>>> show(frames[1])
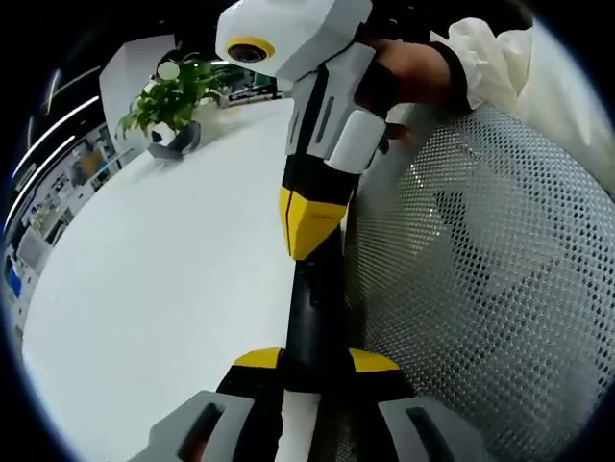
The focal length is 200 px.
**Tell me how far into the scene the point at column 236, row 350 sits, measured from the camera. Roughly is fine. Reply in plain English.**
5 inches from the camera.

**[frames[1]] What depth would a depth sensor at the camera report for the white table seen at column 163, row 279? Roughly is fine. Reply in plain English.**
The camera is 7 inches from the white table seen at column 163, row 279.

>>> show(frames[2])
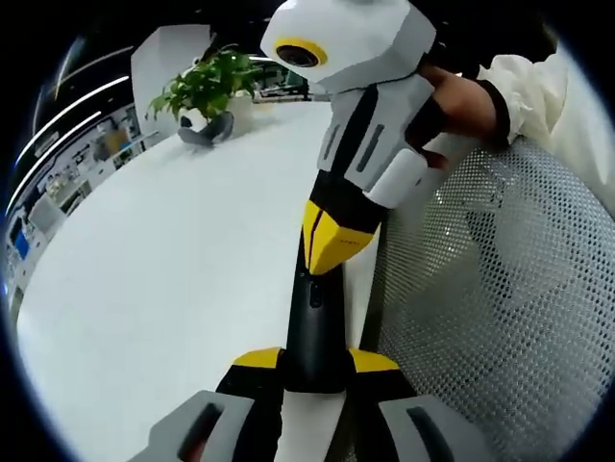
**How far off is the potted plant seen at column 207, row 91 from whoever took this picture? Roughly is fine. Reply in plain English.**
The potted plant seen at column 207, row 91 sits about 15 inches away.

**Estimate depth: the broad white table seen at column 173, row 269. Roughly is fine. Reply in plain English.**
Its depth is about 7 inches.

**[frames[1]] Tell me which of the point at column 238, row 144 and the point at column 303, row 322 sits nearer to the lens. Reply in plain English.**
The point at column 303, row 322, I think.

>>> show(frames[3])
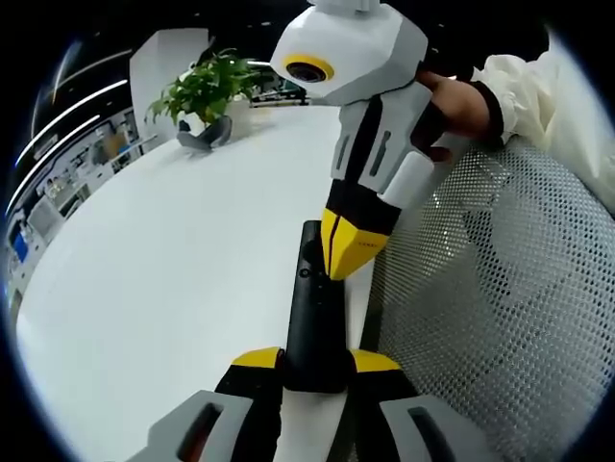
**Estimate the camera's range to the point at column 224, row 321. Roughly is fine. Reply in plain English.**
Depth: 5 inches.

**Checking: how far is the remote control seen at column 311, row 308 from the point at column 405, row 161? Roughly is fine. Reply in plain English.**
Somewhere around 4 inches.

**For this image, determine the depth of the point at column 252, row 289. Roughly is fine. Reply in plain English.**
That's 6 inches.

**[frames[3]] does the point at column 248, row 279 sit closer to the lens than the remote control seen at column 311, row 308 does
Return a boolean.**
false

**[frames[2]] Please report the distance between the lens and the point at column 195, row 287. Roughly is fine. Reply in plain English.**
Roughly 6 inches.

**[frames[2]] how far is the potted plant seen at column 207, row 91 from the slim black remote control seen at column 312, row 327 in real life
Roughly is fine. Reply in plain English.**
Approximately 26 inches.

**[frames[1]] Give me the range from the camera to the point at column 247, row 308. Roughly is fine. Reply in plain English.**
The point at column 247, row 308 sits about 6 inches away.

